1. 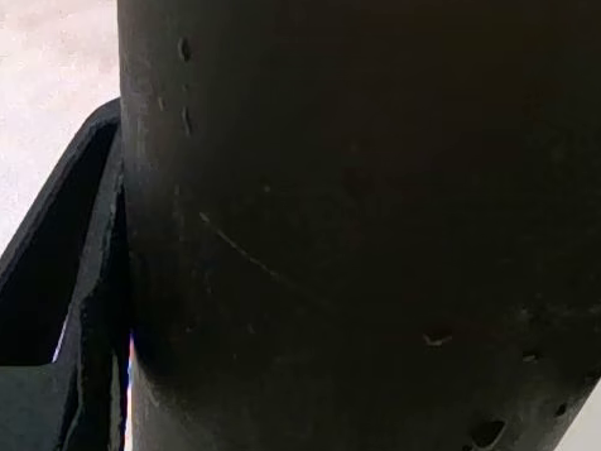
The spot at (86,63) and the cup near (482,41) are 260 mm apart.
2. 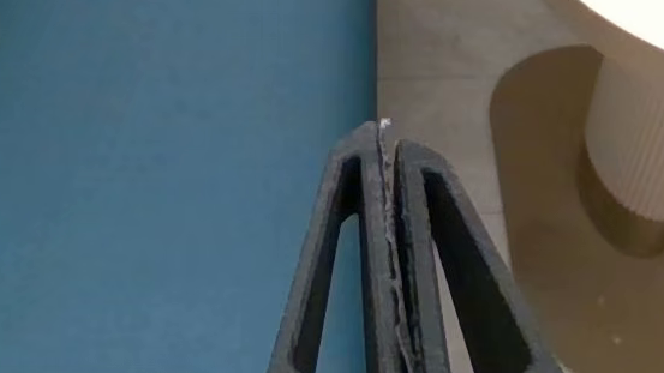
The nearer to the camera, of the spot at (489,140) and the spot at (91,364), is the spot at (91,364).
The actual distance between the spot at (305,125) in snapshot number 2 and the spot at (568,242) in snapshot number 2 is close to 630 mm.
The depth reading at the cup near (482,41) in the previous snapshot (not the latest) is 50 mm.
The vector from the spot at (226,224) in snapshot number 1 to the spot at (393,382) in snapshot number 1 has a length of 21 mm.
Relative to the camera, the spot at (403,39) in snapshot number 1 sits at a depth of 51 mm.
